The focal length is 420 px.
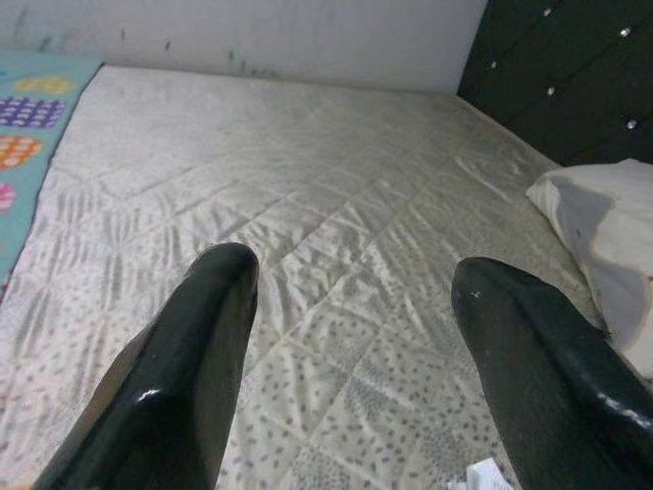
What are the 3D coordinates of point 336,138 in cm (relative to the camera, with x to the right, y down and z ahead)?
(0.7, -27.2, 104.2)

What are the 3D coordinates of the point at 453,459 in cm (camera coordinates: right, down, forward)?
(12.6, 22.3, 43.6)

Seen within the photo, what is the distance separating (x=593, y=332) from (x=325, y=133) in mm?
1038

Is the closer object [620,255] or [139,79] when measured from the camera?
[620,255]

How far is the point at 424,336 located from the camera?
0.57 meters

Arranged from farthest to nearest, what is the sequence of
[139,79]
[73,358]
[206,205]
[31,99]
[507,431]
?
[139,79] → [31,99] → [206,205] → [73,358] → [507,431]

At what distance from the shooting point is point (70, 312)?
1.622 ft

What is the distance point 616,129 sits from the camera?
1027mm

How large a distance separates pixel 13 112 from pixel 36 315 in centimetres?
57.9

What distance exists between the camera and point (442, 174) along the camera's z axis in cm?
99.9

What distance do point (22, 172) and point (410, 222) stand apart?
0.68m

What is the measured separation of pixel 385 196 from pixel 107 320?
0.56 metres

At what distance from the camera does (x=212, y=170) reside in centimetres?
80.7

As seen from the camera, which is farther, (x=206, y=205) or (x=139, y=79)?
(x=139, y=79)

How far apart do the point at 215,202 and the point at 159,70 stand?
69.5 centimetres

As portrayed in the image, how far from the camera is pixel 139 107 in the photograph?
969mm

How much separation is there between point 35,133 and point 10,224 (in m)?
0.30

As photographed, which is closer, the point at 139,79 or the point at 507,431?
the point at 507,431

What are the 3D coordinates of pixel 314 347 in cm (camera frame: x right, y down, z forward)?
(-2.3, 12.5, 51.9)

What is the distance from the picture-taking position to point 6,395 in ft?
1.33

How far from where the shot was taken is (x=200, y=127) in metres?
0.95

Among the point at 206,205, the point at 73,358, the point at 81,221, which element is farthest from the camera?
the point at 206,205

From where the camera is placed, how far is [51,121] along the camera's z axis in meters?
0.84
